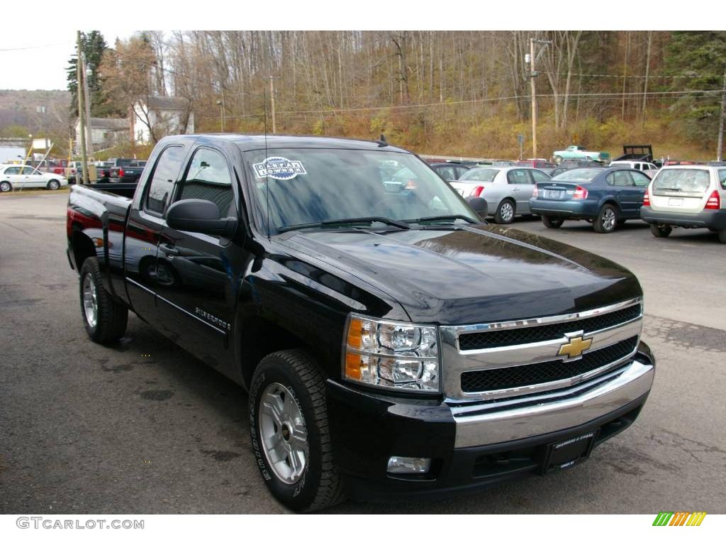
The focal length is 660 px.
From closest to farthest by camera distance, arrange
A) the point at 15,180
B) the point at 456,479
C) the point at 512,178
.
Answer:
1. the point at 456,479
2. the point at 512,178
3. the point at 15,180

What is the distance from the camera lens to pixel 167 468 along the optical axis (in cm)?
363

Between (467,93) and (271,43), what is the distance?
68.2 meters

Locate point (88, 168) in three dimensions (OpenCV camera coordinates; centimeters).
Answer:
(-1674, -635, 4022)

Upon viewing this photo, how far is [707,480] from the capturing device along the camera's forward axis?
356 cm

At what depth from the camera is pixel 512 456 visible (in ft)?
9.29

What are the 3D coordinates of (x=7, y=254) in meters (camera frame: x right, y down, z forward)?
(-6.46, -0.33, 11.95)

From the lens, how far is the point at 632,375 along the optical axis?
328 cm

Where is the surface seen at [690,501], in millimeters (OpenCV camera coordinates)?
(1659, 1159, 3338)

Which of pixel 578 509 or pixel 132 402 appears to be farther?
pixel 132 402

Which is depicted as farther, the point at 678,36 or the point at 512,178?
the point at 678,36

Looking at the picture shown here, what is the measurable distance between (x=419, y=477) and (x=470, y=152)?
6274 cm

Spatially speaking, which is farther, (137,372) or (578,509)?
(137,372)

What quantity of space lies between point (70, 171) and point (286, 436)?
51.9 metres

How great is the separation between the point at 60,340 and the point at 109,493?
3.27 metres

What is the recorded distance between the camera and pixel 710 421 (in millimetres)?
4375

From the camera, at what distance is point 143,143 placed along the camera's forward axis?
69.1 meters

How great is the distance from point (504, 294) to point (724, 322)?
5.38 m

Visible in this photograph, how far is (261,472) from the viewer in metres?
3.38

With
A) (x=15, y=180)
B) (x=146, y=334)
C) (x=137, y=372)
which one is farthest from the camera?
(x=15, y=180)

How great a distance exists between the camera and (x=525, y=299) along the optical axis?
282 centimetres

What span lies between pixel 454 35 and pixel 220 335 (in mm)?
78033

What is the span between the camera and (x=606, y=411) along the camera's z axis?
9.98ft
